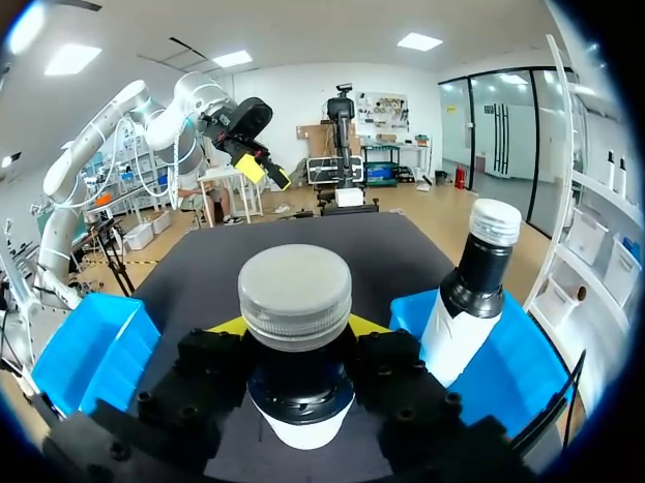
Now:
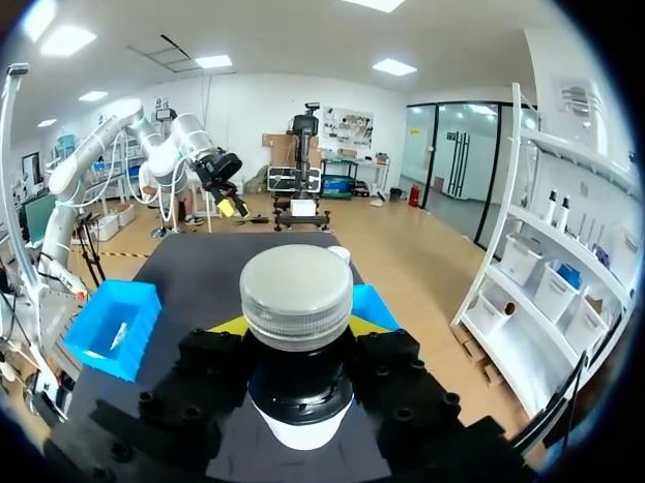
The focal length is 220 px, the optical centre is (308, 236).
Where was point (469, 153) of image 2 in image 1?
[510, 126]
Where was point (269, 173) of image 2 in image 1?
[309, 165]
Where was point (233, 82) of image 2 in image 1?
[256, 78]
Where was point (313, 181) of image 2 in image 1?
[355, 170]
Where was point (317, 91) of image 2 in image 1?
[346, 77]
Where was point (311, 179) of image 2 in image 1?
[353, 167]
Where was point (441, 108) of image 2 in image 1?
[473, 81]
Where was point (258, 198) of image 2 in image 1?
[299, 192]
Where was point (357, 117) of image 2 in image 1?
[391, 99]
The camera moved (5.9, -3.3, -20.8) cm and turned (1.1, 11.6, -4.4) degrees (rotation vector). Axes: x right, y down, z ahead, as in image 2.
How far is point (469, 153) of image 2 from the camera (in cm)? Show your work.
Same point in image 1: (510, 126)
Lens distortion: too large to triangulate
Depth by eye ≈ 271.1 cm
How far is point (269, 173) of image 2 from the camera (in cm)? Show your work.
Same point in image 1: (309, 165)
Lens distortion: small
Without the rotation = (309, 165) rotated by (-1.1, -11.6, 4.4) degrees = (269, 167)
Parallax in y = 167 - 173 = -6 px, too small to triangulate
Depth by eye ≈ 364.5 cm
